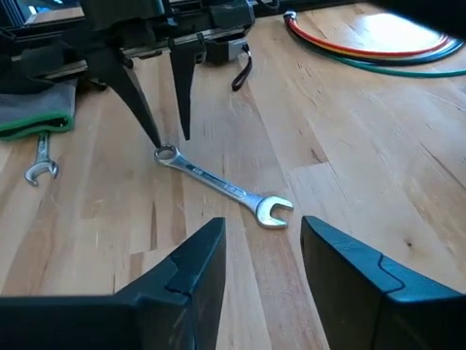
Query: The gripper tips — how far from the wrench at pixel (x=261, y=204)? [inches]
Result: about 5.5 inches
